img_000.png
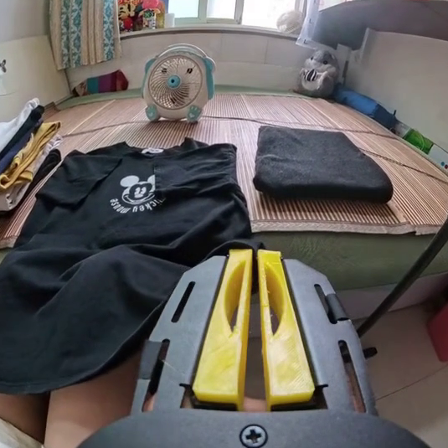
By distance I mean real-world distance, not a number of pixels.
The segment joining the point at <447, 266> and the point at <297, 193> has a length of 21.3 in.
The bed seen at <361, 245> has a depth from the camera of 18.4 in.
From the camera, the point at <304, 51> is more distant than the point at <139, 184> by 42.5 in.
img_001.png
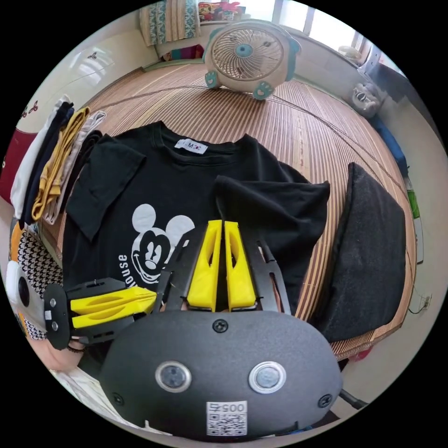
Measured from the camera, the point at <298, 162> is 9.8 in away.
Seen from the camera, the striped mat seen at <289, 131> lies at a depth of 11.0 in.
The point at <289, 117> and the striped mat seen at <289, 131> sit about 3.5 in from each other.
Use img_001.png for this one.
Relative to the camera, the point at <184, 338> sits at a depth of 1.6 in.
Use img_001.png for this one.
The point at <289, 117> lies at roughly 11.8 in from the camera.
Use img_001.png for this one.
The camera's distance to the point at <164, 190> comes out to 8.9 in.
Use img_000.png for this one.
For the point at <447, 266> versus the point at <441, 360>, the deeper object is the point at <441, 360>.
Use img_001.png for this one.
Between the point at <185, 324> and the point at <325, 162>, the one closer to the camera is the point at <185, 324>.
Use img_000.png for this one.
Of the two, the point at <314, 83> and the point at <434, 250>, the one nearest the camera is the point at <434, 250>.
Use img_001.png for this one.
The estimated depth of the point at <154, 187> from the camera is 9.0 in.
